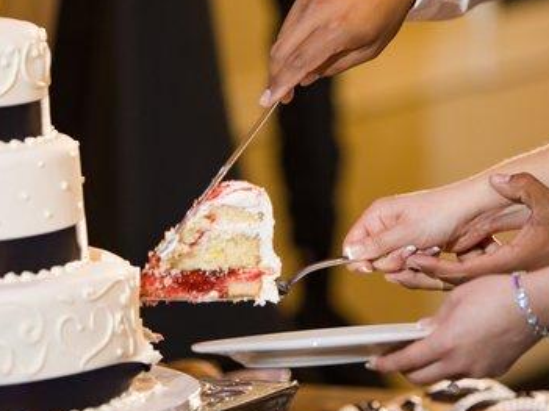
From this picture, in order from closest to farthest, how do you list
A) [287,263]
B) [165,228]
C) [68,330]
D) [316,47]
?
[68,330] → [316,47] → [165,228] → [287,263]

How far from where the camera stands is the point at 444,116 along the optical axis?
35.2 feet

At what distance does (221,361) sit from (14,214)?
4.75m

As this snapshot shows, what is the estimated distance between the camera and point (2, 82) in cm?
323

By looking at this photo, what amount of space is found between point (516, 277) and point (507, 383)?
6.77m

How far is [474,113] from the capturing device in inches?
434

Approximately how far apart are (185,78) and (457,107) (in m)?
3.38

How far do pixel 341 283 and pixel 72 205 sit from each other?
6.87 metres

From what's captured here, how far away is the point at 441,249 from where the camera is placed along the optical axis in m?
4.26

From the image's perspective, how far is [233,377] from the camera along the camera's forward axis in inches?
154

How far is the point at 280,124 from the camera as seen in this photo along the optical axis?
8.83 m

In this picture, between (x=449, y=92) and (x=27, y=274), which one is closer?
(x=27, y=274)

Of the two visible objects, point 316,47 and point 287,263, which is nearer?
point 316,47

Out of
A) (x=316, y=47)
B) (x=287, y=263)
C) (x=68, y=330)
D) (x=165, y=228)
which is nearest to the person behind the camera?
(x=68, y=330)

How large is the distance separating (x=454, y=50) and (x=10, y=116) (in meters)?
7.61

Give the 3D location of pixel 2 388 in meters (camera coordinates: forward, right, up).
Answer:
(3.18, -0.30, -0.20)

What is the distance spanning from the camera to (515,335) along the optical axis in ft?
12.6

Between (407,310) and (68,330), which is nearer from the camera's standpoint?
(68,330)

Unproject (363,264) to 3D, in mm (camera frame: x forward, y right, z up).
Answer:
(4015, 123, -82)

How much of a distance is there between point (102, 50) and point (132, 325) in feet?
13.4

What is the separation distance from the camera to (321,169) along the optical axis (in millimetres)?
8740

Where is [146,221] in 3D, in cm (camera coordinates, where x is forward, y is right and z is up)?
(755, -33, -4)

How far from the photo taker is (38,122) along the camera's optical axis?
333cm
